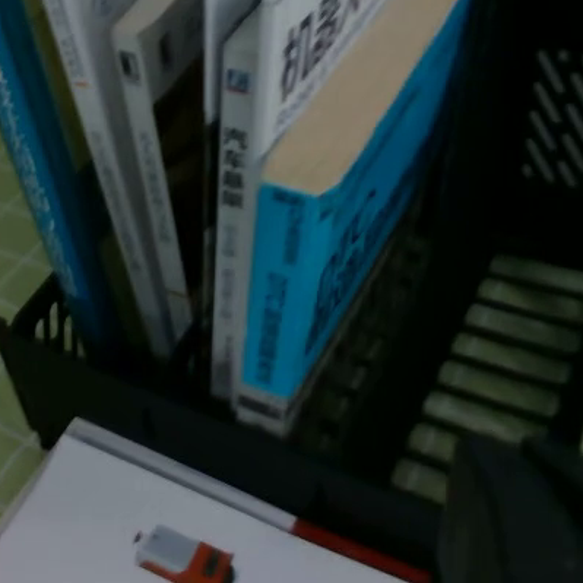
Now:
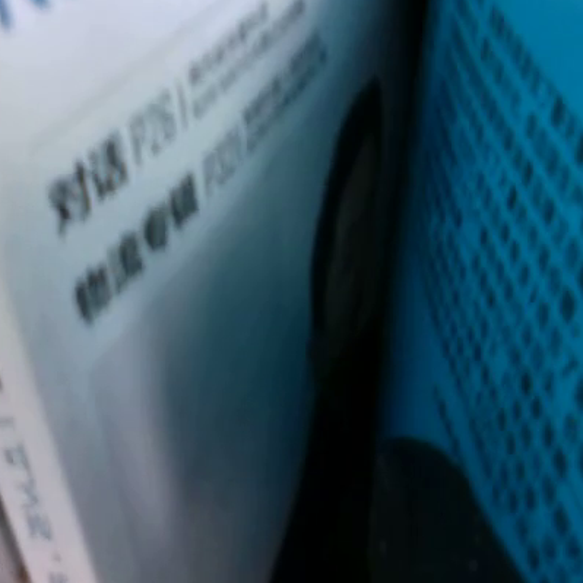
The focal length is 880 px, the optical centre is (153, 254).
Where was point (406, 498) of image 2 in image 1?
on the gripper
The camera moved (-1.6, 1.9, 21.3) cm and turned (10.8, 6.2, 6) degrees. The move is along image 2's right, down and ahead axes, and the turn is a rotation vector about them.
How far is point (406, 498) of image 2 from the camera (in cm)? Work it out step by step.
In image 1: it moves with the camera, so can't triangulate
Depth ~ 9.4 cm
